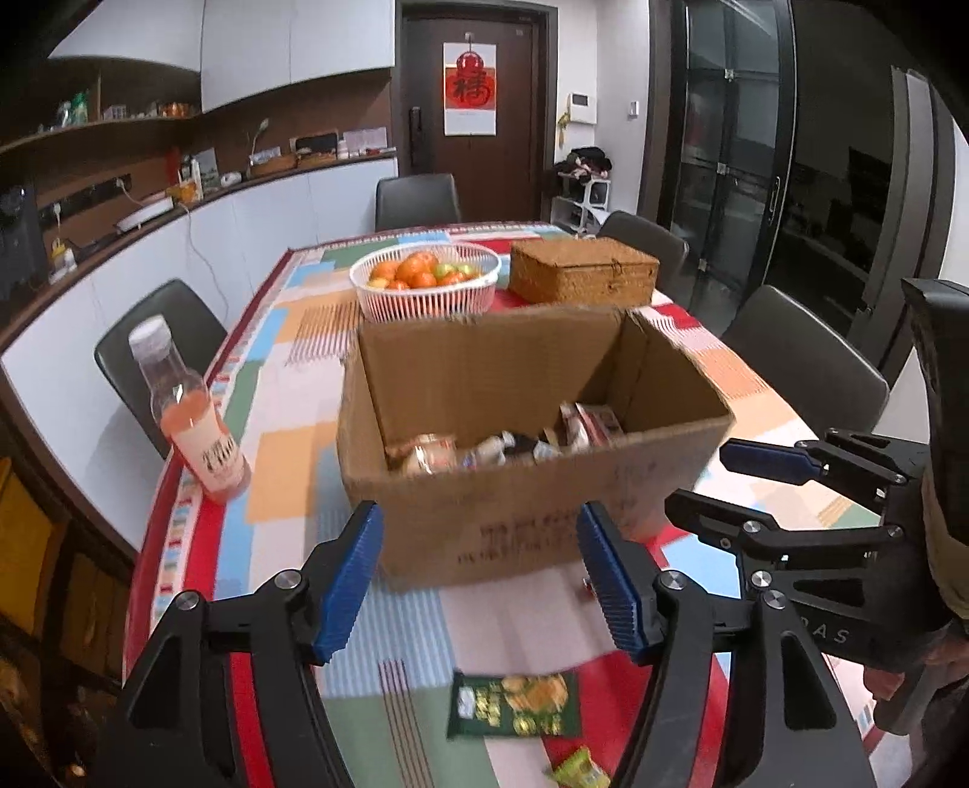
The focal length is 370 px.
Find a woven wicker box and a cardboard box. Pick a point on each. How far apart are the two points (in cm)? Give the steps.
Woven wicker box: pixel (610, 272), depth: about 57.0 cm
Cardboard box: pixel (472, 379), depth: about 31.5 cm
Gap in the image plane: about 30.7 cm
Depth gap = 57.0 - 31.5 = 25.5 cm
Distance = sqrt(gap in the image plane^2 + depth gap^2) = sqrt(30.7^2 + 25.5^2) = 39.9 cm
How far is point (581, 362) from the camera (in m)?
0.33
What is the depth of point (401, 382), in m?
0.30
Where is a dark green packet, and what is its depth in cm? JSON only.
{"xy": [486, 704], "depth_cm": 19.1}
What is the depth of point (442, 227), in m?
1.07
